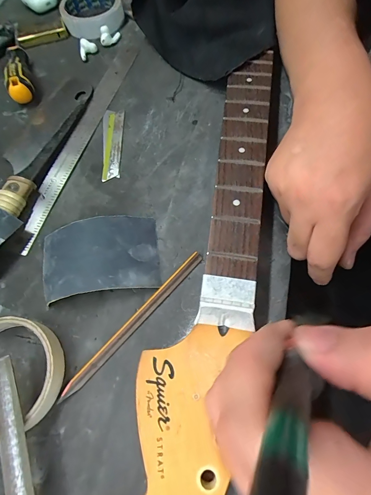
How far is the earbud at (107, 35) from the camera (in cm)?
38.3
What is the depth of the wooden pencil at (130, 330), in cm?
22.8
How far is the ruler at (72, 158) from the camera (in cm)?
32.6
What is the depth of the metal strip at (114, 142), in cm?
31.2
